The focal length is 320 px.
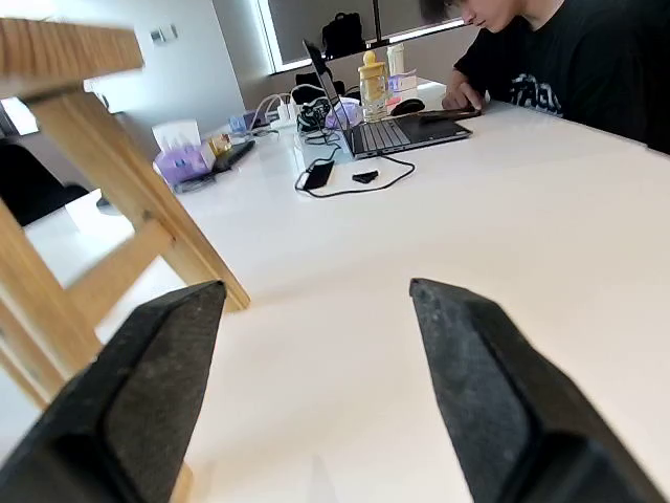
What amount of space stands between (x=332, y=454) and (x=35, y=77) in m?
0.245

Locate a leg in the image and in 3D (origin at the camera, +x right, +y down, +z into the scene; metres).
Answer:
(116, 189), at (-0.153, -0.058, 0.229)

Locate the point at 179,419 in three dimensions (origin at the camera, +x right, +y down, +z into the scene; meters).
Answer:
(-0.034, 0.034, 0.072)

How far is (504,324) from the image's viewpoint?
0.066 metres

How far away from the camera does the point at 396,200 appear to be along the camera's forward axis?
1.525ft

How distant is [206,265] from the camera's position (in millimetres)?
273

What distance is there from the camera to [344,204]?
0.491 m

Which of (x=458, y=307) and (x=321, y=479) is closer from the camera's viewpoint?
(x=458, y=307)

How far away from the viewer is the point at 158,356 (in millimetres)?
65

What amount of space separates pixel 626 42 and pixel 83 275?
790 mm

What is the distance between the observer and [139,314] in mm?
71

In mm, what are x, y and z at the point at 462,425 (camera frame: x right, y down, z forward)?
(29, 34, 70)

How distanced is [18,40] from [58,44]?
0.078 ft

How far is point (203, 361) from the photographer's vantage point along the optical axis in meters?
0.085

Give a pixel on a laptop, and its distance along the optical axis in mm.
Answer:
(388, 131), 808 mm

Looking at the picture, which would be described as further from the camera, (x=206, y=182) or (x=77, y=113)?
(x=206, y=182)

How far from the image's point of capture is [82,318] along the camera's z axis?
0.509 feet

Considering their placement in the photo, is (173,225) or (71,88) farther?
(173,225)
